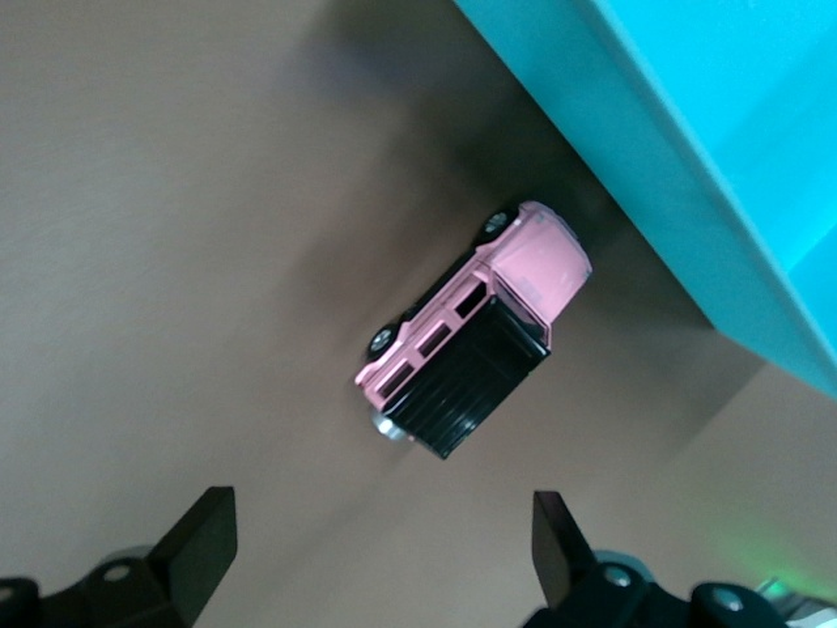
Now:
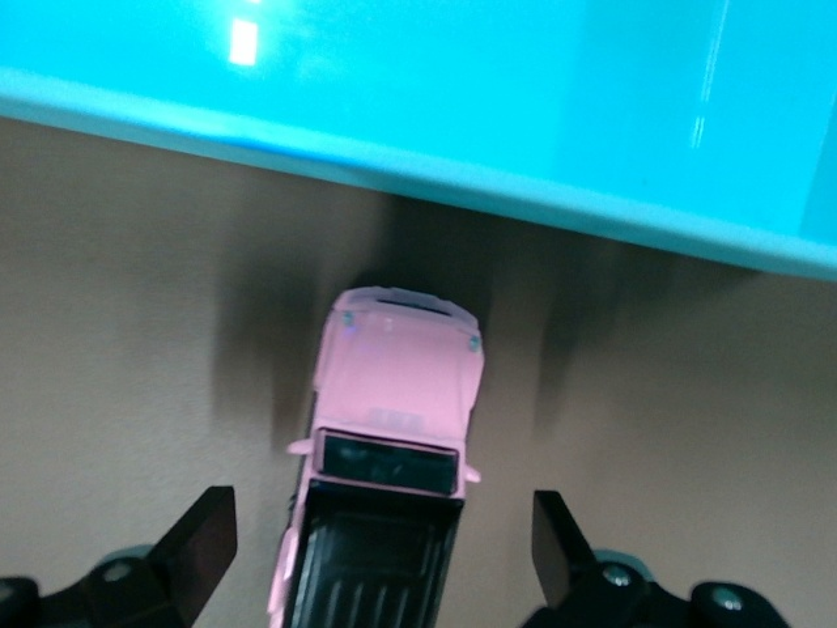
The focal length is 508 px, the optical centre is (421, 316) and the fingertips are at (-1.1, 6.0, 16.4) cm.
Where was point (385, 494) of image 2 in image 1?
[515, 328]
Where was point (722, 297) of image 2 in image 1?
[676, 329]
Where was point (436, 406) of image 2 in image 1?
[551, 295]
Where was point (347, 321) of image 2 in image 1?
[539, 219]
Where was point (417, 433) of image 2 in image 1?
[534, 305]
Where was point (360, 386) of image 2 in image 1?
[525, 260]
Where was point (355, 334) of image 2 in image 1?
[539, 230]
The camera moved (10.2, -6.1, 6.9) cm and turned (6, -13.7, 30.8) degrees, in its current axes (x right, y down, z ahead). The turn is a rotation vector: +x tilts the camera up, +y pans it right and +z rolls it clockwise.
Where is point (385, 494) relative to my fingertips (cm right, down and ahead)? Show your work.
In image 1: (515, 328)
Lens distortion: small
Corrected for the turn = (515, 328) rotated by (-6, 13.7, -30.8) degrees = (650, 294)
Shift in x = 650 − 385 = 265 px
Pixels from centre = 650 − 421 = 229 px
Depth = (focal length × move right − pixels from centre × move ahead) / shift = (508 × 10.2 − 229 × 6.9) / 265 = (5181.6 − 1580.1) / 265 = 3601.5 / 265 = 13.6 cm
Right of the camera = (x − centre x) × depth / focal length = (385 − 421) × 13.6 / 508 = -1.0 cm
Down from the camera = (y − centre y) × depth / focal length = (494 − 316) × 13.6 / 508 = 4.8 cm
Offset = (right, down, depth) − fingertips = (-1.0, 4.8, 13.6) − (-1.1, 6.0, 16.4) = (0.1, -1.2, -2.8) cm
Is that point where the fingertips would close? maybe
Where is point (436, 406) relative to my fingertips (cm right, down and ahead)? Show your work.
In image 1: (551, 295)
Lens distortion: small
Corrected for the turn = (551, 295) rotated by (-6, 13.7, -30.8) degrees = (666, 243)
Shift in x = 666 − 436 = 230 px
Pixels from centre = 666 − 421 = 245 px
Depth = (focal length × move right − pixels from centre × move ahead) / shift = (508 × 10.2 − 245 × 6.9) / 230 = (5181.6 − 1690.5) / 230 = 3491.1 / 230 = 15.2 cm
Right of the camera = (x − centre x) × depth / focal length = (436 − 421) × 15.2 / 508 = 0.4 cm
Down from the camera = (y − centre y) × depth / focal length = (406 − 316) × 15.2 / 508 = 2.7 cm
Offset = (right, down, depth) − fingertips = (0.4, 2.7, 15.2) − (-1.1, 6.0, 16.4) = (1.5, -3.3, -1.2) cm
Is that point where the fingertips would close? no
